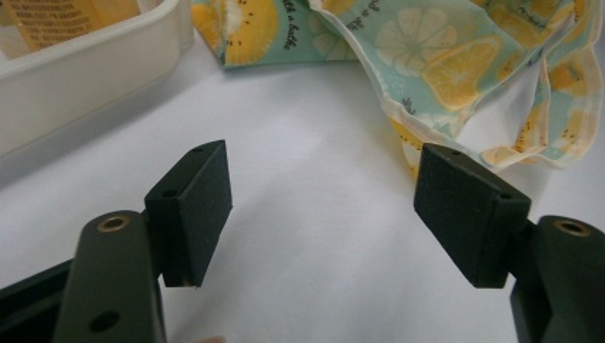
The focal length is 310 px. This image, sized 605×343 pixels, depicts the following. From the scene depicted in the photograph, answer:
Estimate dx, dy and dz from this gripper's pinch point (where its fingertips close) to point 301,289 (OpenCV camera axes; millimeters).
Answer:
(-5, 52, 17)

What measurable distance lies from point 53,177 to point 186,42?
92 millimetres

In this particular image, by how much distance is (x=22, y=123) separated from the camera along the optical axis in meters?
0.116

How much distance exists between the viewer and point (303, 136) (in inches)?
6.28

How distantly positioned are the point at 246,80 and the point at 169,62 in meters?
0.039

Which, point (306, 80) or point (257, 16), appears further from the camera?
point (306, 80)

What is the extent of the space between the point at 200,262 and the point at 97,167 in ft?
0.283

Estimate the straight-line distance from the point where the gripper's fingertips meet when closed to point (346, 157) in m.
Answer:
0.054

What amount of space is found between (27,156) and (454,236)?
16.4 cm

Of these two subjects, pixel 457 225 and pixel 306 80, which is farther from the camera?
pixel 306 80

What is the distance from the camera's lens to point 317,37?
0.552 ft

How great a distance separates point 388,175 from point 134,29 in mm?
130

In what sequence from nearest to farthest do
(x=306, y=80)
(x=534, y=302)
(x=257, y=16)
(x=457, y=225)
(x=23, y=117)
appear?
(x=534, y=302), (x=457, y=225), (x=23, y=117), (x=257, y=16), (x=306, y=80)

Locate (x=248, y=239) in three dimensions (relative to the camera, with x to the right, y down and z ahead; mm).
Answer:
(-23, 28, 130)

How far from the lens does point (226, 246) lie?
5.00 inches

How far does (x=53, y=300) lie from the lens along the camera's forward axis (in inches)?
2.32

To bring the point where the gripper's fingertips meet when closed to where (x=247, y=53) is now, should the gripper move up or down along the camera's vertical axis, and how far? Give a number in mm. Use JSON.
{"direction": "up", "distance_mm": 56}

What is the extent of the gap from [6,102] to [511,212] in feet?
0.523

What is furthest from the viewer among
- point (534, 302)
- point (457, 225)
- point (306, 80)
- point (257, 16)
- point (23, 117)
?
point (306, 80)

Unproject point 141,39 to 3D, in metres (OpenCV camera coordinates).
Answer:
(-0.066, -0.054, 0.126)

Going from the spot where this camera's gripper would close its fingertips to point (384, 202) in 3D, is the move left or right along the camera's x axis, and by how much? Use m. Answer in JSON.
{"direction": "right", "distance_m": 0.035}

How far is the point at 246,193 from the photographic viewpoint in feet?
0.456

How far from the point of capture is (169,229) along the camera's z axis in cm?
6.9

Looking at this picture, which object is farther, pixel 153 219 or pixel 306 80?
pixel 306 80

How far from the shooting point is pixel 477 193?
0.080 meters

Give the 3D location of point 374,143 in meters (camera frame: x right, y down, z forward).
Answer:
(0.039, -0.015, 0.167)

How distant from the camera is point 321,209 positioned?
143 mm
